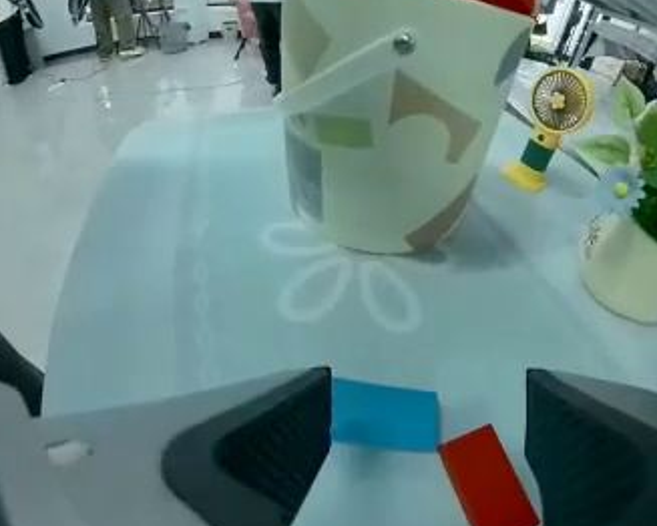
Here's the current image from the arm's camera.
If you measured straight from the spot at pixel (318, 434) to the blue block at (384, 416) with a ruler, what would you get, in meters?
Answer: Around 0.073 meters.
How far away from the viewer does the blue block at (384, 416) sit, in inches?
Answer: 6.0 inches, roughly.
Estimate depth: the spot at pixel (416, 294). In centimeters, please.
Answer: Roughly 21.7 centimeters from the viewpoint.
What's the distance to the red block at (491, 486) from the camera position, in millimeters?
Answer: 123 millimeters or so.
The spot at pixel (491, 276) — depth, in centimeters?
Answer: I'd say 22.3 centimeters.
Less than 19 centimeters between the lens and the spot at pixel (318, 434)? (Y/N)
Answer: Y
